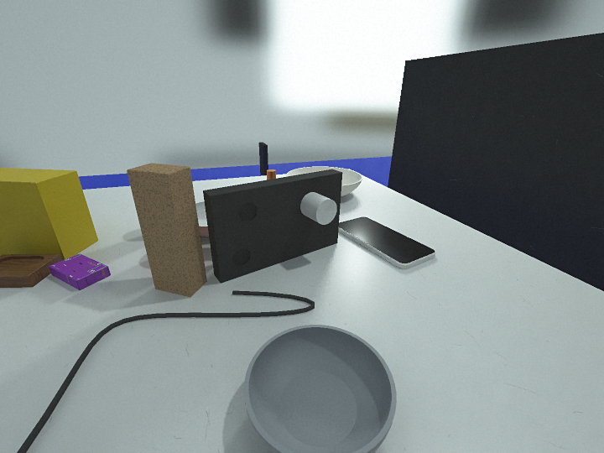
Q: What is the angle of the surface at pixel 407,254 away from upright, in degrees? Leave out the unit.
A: 90
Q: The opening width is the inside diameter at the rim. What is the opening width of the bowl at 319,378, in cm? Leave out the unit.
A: 10.0
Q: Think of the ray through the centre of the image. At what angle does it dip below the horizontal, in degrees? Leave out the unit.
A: 25
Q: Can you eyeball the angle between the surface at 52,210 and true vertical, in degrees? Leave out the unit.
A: 0
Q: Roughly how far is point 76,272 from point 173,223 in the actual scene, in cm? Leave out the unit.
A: 16.5
